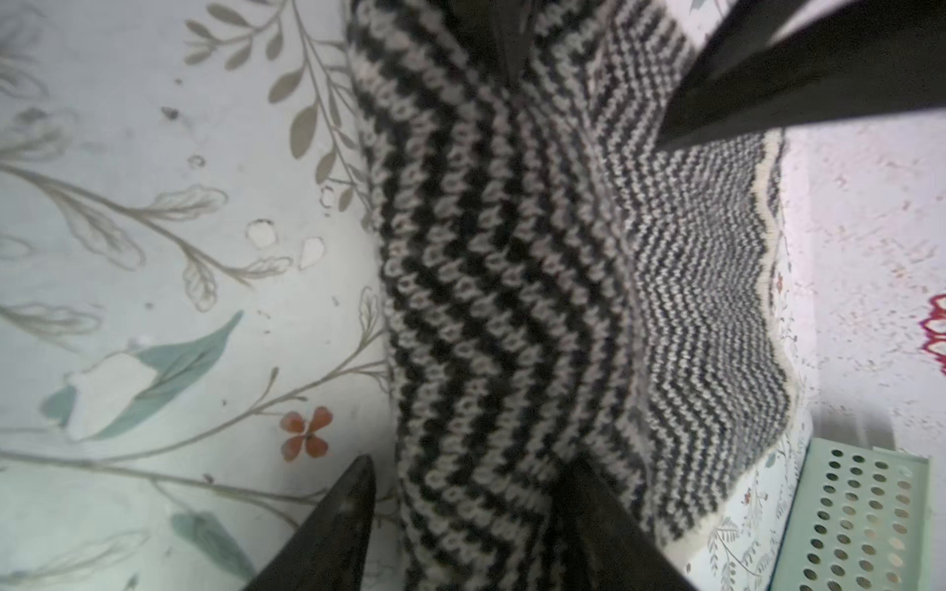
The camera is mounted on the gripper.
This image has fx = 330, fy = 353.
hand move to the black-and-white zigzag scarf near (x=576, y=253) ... 1in right; 2in up; 1in forward
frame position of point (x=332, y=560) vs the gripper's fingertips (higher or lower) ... lower
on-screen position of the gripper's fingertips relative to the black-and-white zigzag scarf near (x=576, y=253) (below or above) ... below
